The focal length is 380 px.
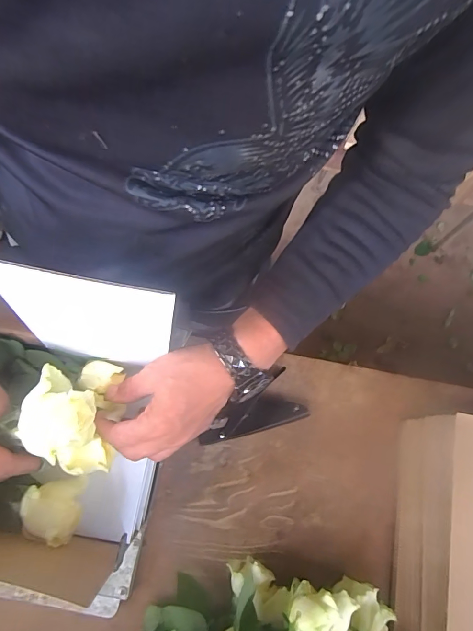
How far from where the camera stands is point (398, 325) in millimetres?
1365

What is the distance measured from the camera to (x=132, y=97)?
193 mm

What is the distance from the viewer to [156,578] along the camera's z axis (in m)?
0.442

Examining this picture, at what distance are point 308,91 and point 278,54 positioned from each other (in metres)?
0.030

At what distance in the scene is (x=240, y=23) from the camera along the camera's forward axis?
6.15 inches

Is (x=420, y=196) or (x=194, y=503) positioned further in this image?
(x=194, y=503)

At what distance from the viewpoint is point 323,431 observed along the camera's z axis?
520 millimetres

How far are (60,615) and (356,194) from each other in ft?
1.832

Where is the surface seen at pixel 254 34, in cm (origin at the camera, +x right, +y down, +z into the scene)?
(0.6, -10.8, 16.1)

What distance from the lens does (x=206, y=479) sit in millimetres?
494

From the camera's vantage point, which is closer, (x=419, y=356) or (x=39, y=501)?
(x=39, y=501)

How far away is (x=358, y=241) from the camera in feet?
1.057

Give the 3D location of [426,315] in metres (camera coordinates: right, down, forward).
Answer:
(0.661, 0.012, 1.405)

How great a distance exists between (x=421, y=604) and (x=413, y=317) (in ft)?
3.506

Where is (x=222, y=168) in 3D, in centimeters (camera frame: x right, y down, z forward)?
(-0.9, -8.8, 24.4)

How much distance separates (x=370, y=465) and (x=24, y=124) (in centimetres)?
51.8

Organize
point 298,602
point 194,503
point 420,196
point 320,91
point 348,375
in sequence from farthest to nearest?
point 348,375
point 194,503
point 298,602
point 420,196
point 320,91

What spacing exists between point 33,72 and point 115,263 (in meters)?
0.149

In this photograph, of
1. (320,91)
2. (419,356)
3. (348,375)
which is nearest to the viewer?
(320,91)

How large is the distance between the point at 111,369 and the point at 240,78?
0.265 metres

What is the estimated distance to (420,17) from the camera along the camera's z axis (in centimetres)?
17.1

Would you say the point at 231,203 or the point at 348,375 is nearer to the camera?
the point at 231,203

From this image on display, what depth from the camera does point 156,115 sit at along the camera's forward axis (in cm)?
20.4
